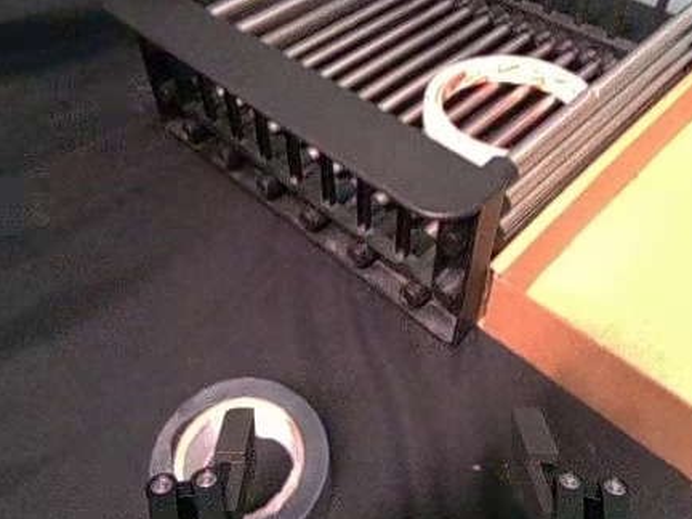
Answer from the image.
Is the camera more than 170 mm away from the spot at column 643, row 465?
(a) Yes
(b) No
a
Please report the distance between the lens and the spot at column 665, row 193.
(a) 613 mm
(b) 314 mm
b
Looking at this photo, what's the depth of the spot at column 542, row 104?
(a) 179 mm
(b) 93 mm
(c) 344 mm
c
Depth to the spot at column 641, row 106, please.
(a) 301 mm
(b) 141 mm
a
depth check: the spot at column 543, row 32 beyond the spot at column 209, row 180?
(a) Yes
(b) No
a
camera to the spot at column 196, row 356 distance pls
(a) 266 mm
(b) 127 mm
a
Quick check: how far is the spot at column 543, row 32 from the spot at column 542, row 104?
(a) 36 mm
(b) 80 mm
b
